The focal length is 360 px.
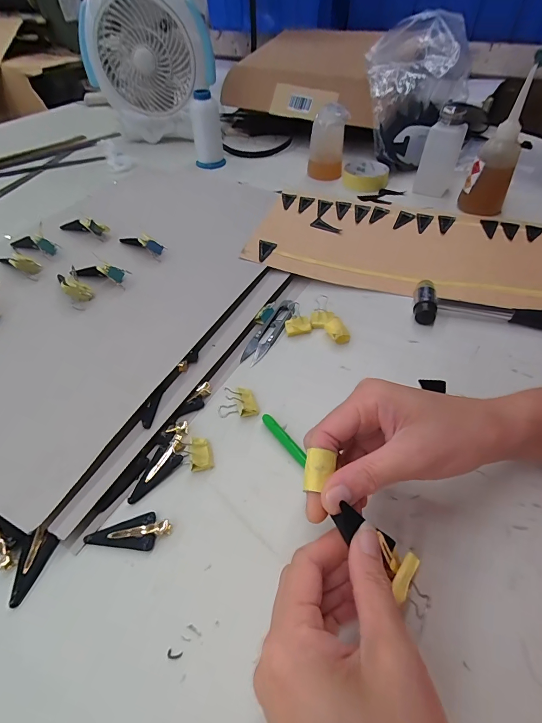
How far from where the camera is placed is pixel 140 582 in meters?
0.24

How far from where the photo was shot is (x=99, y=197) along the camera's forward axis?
2.096ft

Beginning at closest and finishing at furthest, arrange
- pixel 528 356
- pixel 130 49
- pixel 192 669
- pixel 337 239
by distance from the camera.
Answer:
1. pixel 192 669
2. pixel 528 356
3. pixel 337 239
4. pixel 130 49

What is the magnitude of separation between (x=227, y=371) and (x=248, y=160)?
1.845ft

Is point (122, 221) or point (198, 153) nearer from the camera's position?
point (122, 221)

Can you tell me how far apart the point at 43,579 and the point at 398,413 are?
0.854 feet

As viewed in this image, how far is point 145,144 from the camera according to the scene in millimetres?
795

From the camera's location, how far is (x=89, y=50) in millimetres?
696

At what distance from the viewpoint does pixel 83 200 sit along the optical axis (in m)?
0.64

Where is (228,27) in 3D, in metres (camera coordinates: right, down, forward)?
(-0.122, -0.957, 1.027)

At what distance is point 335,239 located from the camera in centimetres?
51.8

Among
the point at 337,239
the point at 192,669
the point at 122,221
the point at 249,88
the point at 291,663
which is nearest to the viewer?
the point at 291,663

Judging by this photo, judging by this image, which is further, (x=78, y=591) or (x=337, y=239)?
(x=337, y=239)

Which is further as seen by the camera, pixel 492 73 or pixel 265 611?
pixel 492 73

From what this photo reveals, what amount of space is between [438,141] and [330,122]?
186 millimetres

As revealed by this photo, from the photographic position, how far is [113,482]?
0.28 m

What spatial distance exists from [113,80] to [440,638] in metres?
1.02

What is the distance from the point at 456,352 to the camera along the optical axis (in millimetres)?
373

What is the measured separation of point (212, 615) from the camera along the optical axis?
0.23 meters

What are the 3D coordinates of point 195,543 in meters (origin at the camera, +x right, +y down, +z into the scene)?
(-0.054, 0.131, 0.257)

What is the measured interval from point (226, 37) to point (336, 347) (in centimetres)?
120.6

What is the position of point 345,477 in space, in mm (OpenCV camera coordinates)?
(42, 65, 201)

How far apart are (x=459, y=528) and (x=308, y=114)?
0.79m
